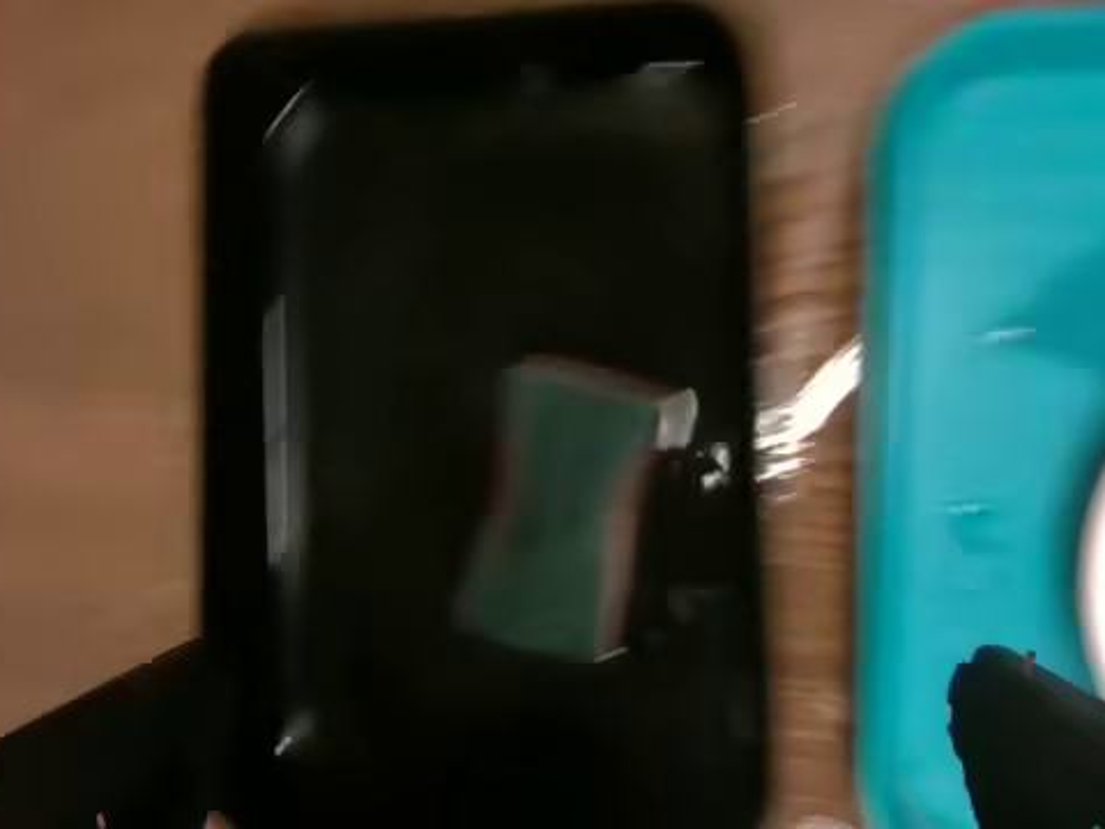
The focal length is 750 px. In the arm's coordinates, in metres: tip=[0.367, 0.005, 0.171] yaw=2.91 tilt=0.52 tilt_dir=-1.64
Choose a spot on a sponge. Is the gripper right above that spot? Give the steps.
Sponge: at (558, 512)
Spot straight below the gripper: (637, 537)
Gap right in the picture ≈ -0.027 m
Gap up in the picture ≈ 0.009 m
Picture right, in the arm's axes = (cos(yaw), sin(yaw)) = (cos(2.91), sin(2.91)) = (-0.973, 0.230)
Picture up, in the arm's axes = (-sin(yaw), cos(yaw)) = (-0.230, -0.973)
Move = gap right × picture right + gap up × picture up = -0.027 × (-0.973, 0.230) + 0.009 × (-0.230, -0.973) = (0.024, -0.015) m
Target = tip + move = (0.367, 0.005) + (0.024, -0.015) = (0.391, -0.010) m
Distance to move = √(0.024² + (-0.015)²) = 0.028 m
Lined up (within 0.02 m)? 0.028 ≥ 0.02, so no
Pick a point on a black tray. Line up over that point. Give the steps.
Black tray: at (387, 254)
Spot straight below the gripper: (637, 537)
Gap right in the picture ≈ -0.093 m
Gap up in the picture ≈ 0.103 m
Picture right, in the arm's axes = (cos(yaw), sin(yaw)) = (cos(2.91), sin(2.91)) = (-0.973, 0.230)
Picture up, in the arm's axes = (-sin(yaw), cos(yaw)) = (-0.230, -0.973)
Move = gap right × picture right + gap up × picture up = -0.093 × (-0.973, 0.230) + 0.103 × (-0.230, -0.973) = (0.067, -0.122) m
Target = tip + move = (0.367, 0.005) + (0.067, -0.122) = (0.434, -0.117) m
Distance to move = √(0.067² + (-0.122)²) = 0.139 m
Already lined up (within 0.02 m)? 0.139 ≥ 0.02, so no
